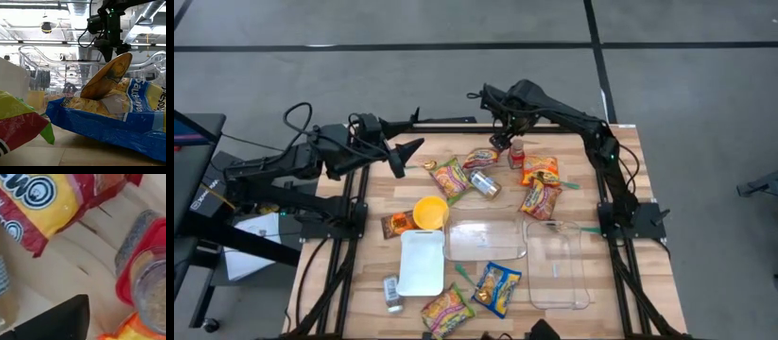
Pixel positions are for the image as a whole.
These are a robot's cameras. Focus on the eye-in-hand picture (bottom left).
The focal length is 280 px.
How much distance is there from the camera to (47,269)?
0.919 feet

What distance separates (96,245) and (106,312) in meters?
0.070

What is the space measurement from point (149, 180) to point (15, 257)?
0.467ft

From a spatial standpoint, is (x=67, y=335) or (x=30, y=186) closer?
(x=67, y=335)

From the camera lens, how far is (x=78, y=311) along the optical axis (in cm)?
9.6

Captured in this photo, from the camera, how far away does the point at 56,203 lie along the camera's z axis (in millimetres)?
191

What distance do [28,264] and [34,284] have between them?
0.069ft

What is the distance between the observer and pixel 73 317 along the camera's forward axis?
0.303ft

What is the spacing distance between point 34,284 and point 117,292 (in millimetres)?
112

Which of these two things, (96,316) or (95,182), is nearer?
(95,182)

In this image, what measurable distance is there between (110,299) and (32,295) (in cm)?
7.5

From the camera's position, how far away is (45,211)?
0.190 metres

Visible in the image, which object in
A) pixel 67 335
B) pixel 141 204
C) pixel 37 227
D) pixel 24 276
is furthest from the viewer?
pixel 24 276

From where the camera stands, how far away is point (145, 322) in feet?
0.460

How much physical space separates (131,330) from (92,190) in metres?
0.135

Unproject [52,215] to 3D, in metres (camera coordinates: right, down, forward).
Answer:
(-0.018, -0.027, 0.190)

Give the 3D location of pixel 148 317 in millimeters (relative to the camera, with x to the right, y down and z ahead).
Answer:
(32, 30, 137)

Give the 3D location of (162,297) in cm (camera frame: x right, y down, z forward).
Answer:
(3.9, 2.0, 13.5)

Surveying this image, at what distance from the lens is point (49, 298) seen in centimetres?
28.7

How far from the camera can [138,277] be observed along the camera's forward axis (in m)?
0.152

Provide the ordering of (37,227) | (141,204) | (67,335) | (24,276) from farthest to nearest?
(24,276) → (141,204) → (37,227) → (67,335)

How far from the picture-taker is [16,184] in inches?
7.87
